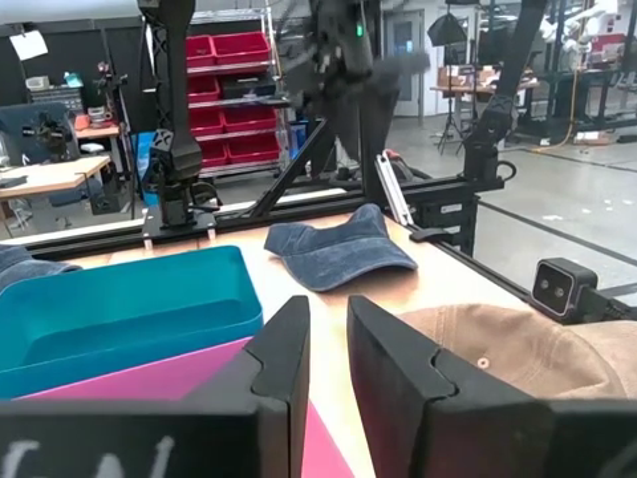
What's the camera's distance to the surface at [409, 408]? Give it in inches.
Around 2.6 inches
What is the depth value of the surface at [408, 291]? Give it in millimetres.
Around 522 millimetres
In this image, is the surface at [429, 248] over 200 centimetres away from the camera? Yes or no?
No
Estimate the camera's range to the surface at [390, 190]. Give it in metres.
Around 0.758 metres
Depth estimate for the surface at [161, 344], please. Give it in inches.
Around 13.0 inches
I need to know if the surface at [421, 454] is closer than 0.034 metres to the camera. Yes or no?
No
